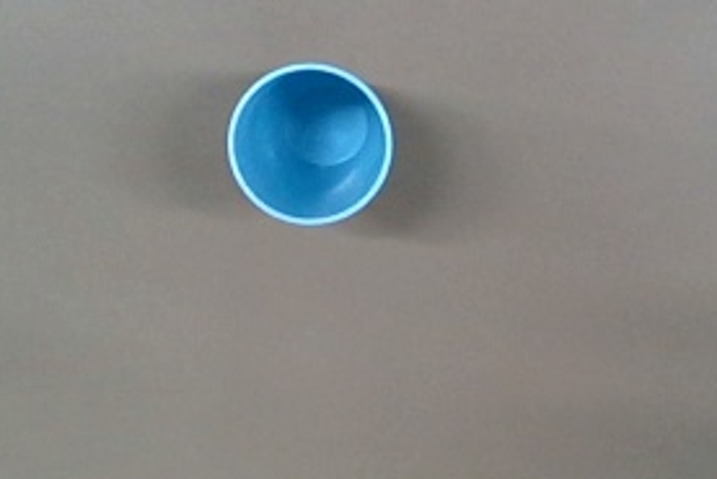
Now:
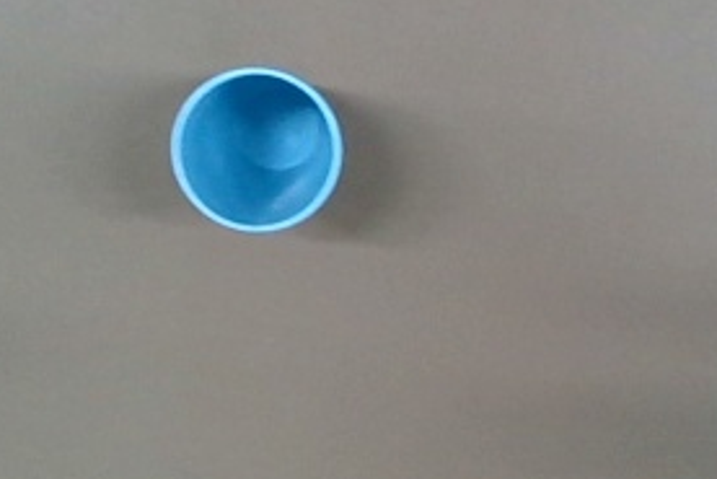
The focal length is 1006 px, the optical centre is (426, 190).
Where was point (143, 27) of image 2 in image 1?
[198, 23]
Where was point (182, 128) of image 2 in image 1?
[237, 121]
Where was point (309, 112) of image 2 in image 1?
[359, 109]
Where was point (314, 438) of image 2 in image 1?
[356, 432]
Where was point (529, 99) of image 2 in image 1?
[576, 100]
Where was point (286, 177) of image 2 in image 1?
[335, 172]
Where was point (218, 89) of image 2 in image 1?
[272, 84]
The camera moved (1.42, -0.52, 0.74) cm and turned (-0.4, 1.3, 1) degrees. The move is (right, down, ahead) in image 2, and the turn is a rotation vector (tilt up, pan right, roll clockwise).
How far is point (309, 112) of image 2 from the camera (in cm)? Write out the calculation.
Match in image 1: (359, 109)
Lens distortion: small
Corrected for the turn = (359, 109) rotated by (0.4, -1.3, -1) degrees = (335, 103)
Shift in x = 335 - 309 = 26 px
Pixels from centre = 335 - 426 = -91 px
Depth = (focal length * move right - pixels from centre * move ahead) / shift = (1006 * 1.42 - (-91) * 0.74) / 26 = (1428.52 - (-67.34)) / 26 = 1495.86 / 26 = 57.5 cm
